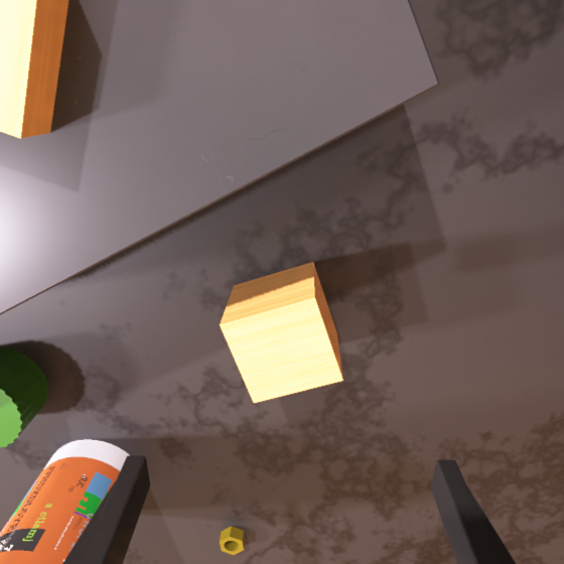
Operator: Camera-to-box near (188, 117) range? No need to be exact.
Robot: 15 centimeters
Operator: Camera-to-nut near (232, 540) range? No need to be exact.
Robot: 32 centimeters
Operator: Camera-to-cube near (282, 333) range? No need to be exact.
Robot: 21 centimeters
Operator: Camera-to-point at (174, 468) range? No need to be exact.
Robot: 31 centimeters
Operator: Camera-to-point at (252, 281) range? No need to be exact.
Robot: 25 centimeters
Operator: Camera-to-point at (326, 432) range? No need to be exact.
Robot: 29 centimeters
